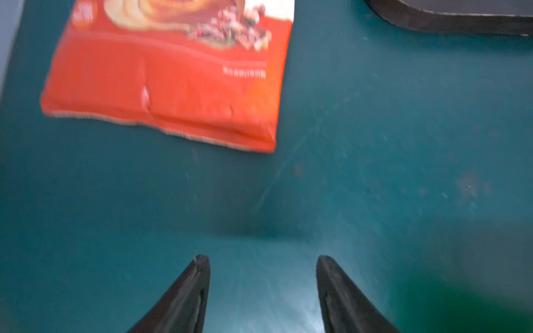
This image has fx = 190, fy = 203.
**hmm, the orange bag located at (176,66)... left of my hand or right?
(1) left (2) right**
1

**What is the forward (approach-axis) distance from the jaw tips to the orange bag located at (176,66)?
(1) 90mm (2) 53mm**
1

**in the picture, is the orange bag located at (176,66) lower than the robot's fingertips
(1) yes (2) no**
2

